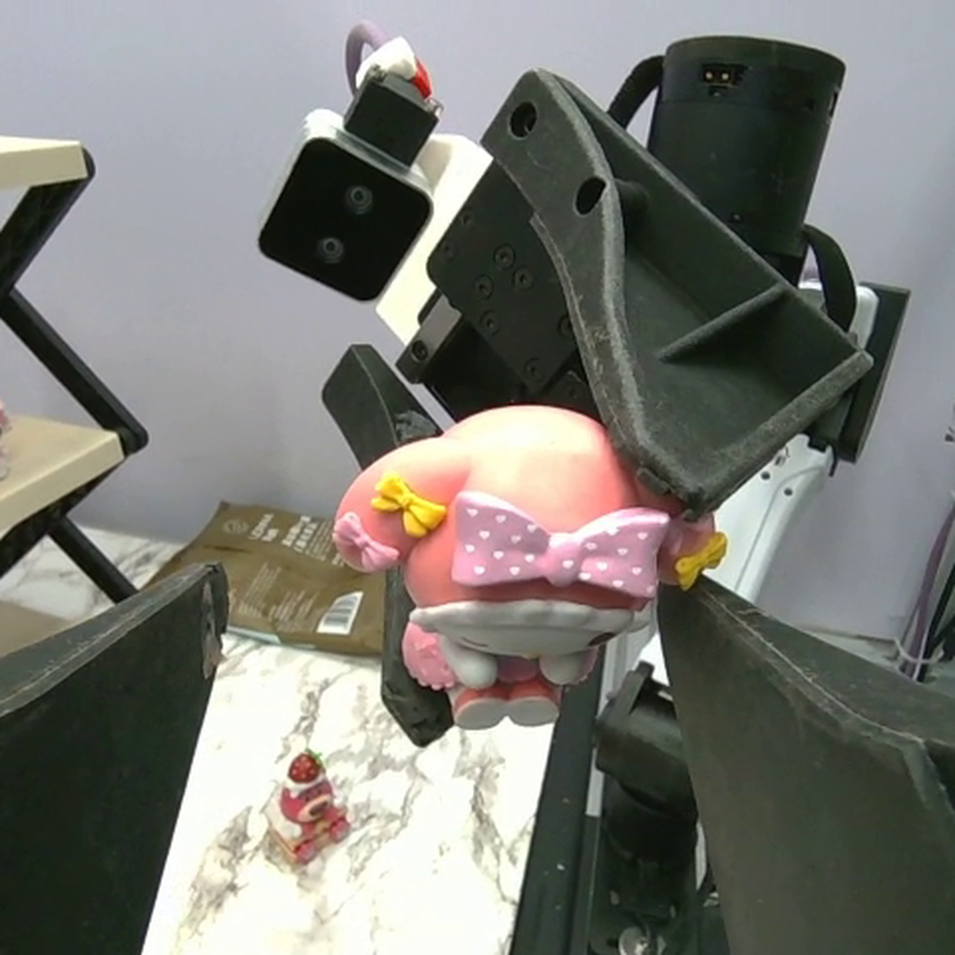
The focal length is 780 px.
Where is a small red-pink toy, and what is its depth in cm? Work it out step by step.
Pixel: (303, 806)
Opposite edges: (269, 825), (333, 793)
Size in the image = √((333 − 269)² + (825 − 793)²) = 72 px
Actual size ≈ 4.9 cm
Distance = focal length × actual size ÷ size in the image = 780 × 4.9 ÷ 72 = 53.1 cm
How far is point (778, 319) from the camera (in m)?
0.161
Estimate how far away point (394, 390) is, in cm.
21.8
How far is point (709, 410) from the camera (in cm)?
12.7
